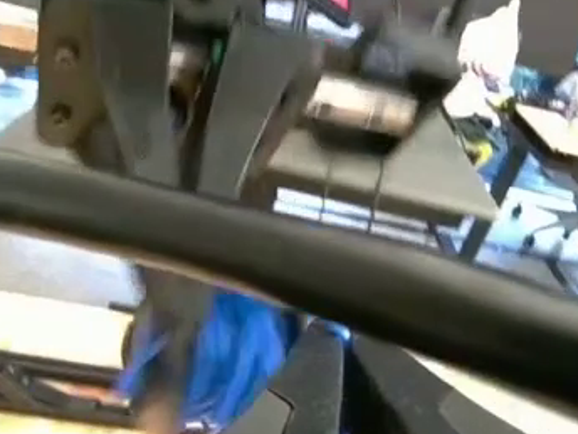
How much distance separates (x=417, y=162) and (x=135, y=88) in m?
0.84

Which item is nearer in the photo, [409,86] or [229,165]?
[229,165]

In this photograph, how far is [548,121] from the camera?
2082 millimetres

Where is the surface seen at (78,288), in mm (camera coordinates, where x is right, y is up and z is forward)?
(-722, -247, 1848)

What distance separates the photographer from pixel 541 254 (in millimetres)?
2952

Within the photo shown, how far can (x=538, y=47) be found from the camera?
119.09 inches

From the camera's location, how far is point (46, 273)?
6.159 ft

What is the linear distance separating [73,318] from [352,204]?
1.395 ft

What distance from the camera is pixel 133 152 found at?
0.13 meters

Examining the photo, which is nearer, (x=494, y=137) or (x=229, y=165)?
(x=229, y=165)

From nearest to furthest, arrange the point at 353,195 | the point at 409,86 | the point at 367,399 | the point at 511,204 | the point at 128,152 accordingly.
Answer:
1. the point at 367,399
2. the point at 128,152
3. the point at 409,86
4. the point at 353,195
5. the point at 511,204

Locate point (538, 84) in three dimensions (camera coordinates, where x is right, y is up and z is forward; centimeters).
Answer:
(141.1, 74.1, 310.1)

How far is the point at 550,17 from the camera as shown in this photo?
2.96 meters

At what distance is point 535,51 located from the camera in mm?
3033

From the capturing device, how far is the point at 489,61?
2.73m

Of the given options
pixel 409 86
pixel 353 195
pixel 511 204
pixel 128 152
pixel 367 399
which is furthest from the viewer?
pixel 511 204

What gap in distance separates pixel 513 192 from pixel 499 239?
569mm

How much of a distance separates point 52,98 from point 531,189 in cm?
362.7

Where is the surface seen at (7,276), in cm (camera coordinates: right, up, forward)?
(-94.7, -20.2, 181.2)

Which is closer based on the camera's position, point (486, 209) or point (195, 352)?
point (195, 352)

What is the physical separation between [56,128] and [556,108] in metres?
2.43

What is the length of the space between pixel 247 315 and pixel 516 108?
7.511 feet

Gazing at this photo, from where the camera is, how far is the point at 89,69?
13.6 centimetres
